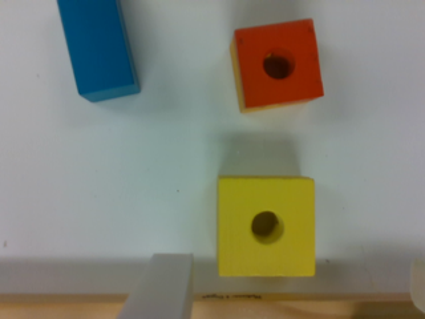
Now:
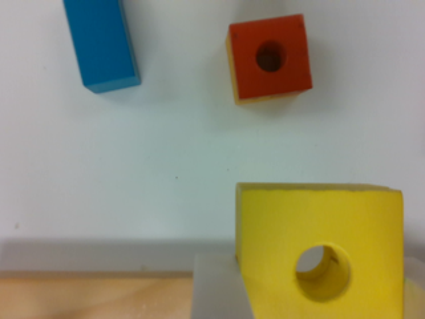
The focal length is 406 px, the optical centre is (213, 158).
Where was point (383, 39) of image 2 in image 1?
[397, 45]
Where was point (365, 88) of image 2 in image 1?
[379, 96]
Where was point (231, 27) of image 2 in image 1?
[237, 32]
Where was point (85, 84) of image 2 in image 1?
[81, 92]
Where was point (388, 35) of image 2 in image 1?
[402, 40]
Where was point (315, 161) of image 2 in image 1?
[326, 174]
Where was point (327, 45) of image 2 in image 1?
[338, 52]
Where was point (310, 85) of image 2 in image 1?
[320, 93]
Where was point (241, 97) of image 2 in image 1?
[246, 105]
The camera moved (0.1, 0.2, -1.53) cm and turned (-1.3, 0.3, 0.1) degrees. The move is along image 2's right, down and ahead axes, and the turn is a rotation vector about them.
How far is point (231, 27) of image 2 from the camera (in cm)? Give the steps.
In image 1: (237, 32)
Lens distortion: small
Corrected for the turn = (237, 32) rotated by (1.3, -0.3, -0.1) degrees = (235, 22)
Disparity in y = 22 - 27 = -5 px, too small to triangulate
Estimated depth ≈ 22.0 cm
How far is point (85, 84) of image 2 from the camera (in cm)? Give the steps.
In image 1: (81, 92)
Lens distortion: small
Corrected for the turn = (81, 92) rotated by (1.3, -0.3, -0.1) degrees = (78, 83)
Disparity in x = 78 - 85 = -7 px, too small to triangulate
Estimated depth ≈ 22.2 cm
